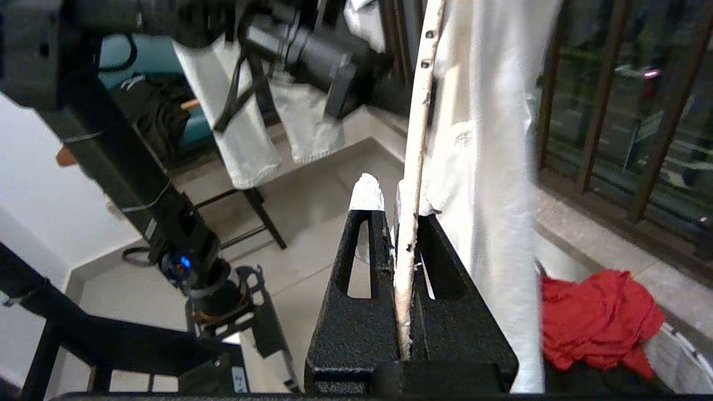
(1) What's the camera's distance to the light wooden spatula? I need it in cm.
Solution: Not in view.
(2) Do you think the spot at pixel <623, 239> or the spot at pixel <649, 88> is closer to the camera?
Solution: The spot at pixel <649, 88>.
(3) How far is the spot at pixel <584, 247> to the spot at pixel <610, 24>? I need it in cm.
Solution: 45.9 cm.
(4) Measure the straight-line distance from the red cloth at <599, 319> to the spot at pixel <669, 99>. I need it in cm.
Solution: 40.4 cm.
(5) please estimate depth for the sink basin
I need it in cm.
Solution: Can't see any sink basin.
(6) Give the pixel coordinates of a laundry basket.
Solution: <671, 348>
